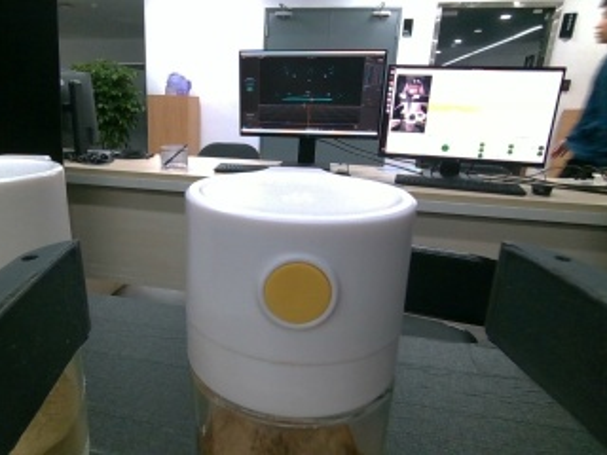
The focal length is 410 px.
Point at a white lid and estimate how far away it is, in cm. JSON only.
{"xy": [300, 285], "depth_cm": 8.5}
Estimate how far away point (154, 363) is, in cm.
24.8
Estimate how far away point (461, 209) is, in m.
1.37
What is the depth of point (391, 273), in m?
0.09
